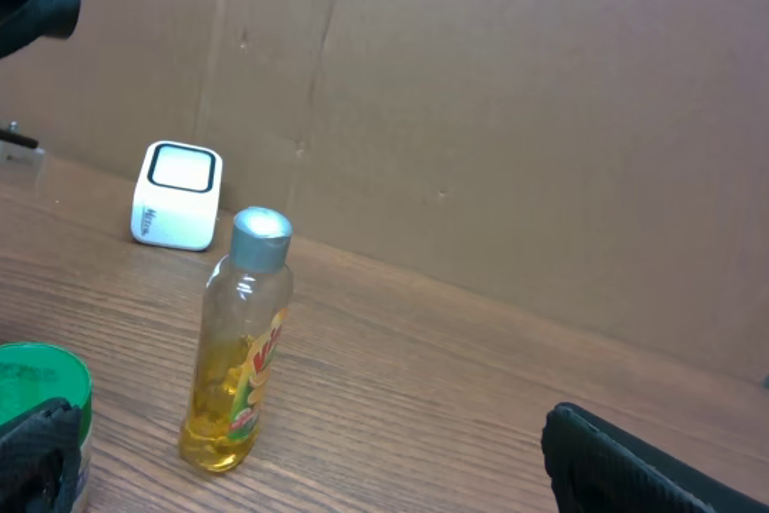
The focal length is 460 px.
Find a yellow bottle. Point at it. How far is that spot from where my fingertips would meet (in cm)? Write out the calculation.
Where the fingertips would meet: at (322, 424), depth ≈ 9.5 cm
Yellow bottle: at (249, 284), depth ≈ 24.0 cm
Forward = object depth - fingertip depth = 24.0 - 9.5 = 14.5 cm
Right of the fingertips ≈ -3.8 cm
Down from the fingertips ≈ -1.9 cm
Total distance = sqrt(forward^2 + right^2 + down^2) = sqrt(14.5^2 + (-3.8)^2 + (-1.9)^2) = 15.1 cm
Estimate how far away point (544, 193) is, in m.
0.563
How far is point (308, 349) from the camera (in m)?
0.423
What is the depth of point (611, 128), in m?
0.522
